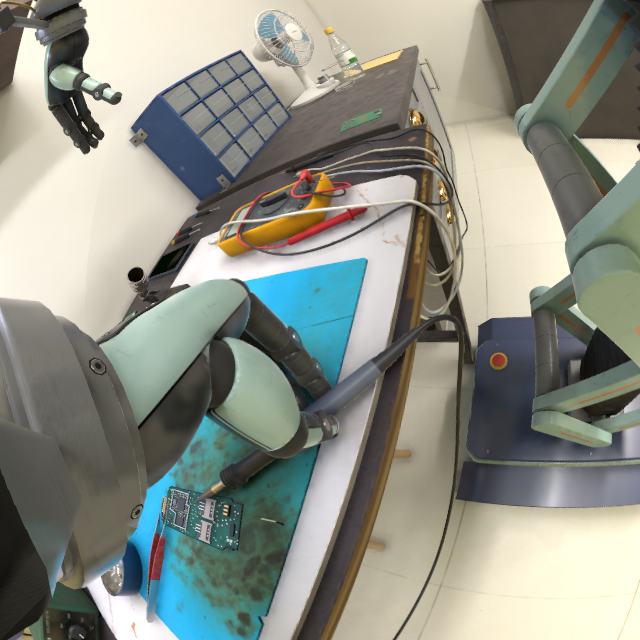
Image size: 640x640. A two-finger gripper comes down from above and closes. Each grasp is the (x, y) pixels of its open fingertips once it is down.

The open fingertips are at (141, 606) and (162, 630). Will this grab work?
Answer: No

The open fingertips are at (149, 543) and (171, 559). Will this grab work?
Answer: Yes

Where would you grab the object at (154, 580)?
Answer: [[146, 545], [175, 563]]

